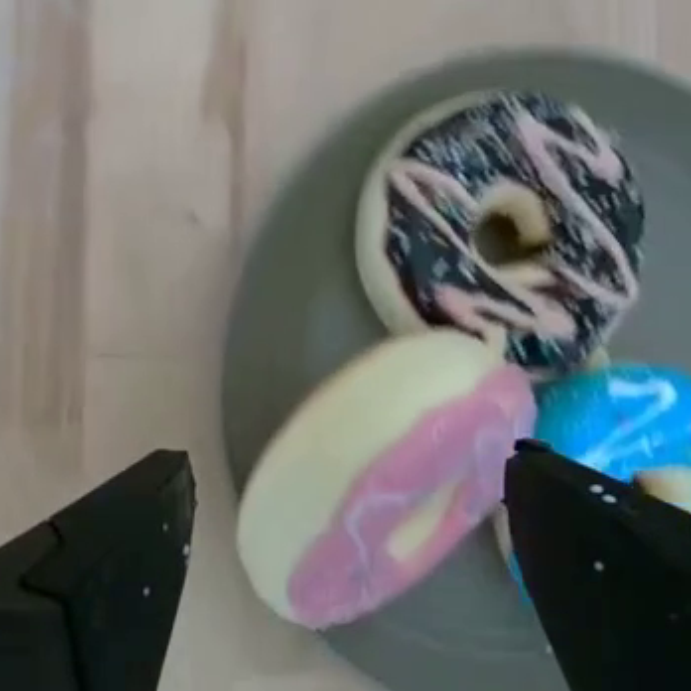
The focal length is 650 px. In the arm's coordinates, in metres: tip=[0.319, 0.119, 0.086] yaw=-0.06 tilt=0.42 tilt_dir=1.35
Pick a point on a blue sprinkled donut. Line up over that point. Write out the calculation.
Blue sprinkled donut: pixel (652, 471)
Where the gripper would land: (327, 448)
Error right in the image ≈ 0.089 m
Error up in the image ≈ -0.009 m
Image right, in the arm's axes = (cos(yaw), sin(yaw)) = (cos(-0.06), sin(-0.06)) = (0.998, -0.060)
Image up, in the arm's axes = (-sin(yaw), cos(yaw)) = (0.060, 0.998)
Move = error right × image right + error up × image up = 0.089 × (0.998, -0.060) + (-0.009) × (0.060, 0.998) = (0.088, -0.014) m
Target = tip + move = (0.319, 0.119) + (0.088, -0.014) = (0.407, 0.105) m
Length of the move = √(0.088² + (-0.014)²) = 0.089 m
Already lined up (within 0.02 m)? 0.089 ≥ 0.02, so no
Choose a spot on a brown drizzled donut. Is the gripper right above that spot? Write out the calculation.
Brown drizzled donut: pixel (503, 221)
Where the gripper would land: (327, 448)
Error right in the image ≈ 0.052 m
Error up in the image ≈ 0.058 m
Image right, in the arm's axes = (cos(yaw), sin(yaw)) = (cos(-0.06), sin(-0.06)) = (0.998, -0.060)
Image up, in the arm's axes = (-sin(yaw), cos(yaw)) = (0.060, 0.998)
Move = error right × image right + error up × image up = 0.052 × (0.998, -0.060) + 0.058 × (0.060, 0.998) = (0.055, 0.055) m
Target = tip + move = (0.319, 0.119) + (0.055, 0.055) = (0.374, 0.174) m
Length of the move = √(0.055² + 0.055²) = 0.078 m
Lined up (within 0.02 m)? 0.078 ≥ 0.02, so no
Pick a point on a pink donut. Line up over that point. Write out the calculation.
Pink donut: pixel (384, 499)
Where the gripper would land: (327, 448)
Error right in the image ≈ 0.013 m
Error up in the image ≈ -0.011 m
Image right, in the arm's axes = (cos(yaw), sin(yaw)) = (cos(-0.06), sin(-0.06)) = (0.998, -0.060)
Image up, in the arm's axes = (-sin(yaw), cos(yaw)) = (0.060, 0.998)
Move = error right × image right + error up × image up = 0.013 × (0.998, -0.060) + (-0.011) × (0.060, 0.998) = (0.012, -0.012) m
Target = tip + move = (0.319, 0.119) + (0.012, -0.012) = (0.331, 0.107) m
Length of the move = √(0.012² + (-0.012)²) = 0.017 m
Already lined up (within 0.02 m)? 0.017 < 0.02, so yes
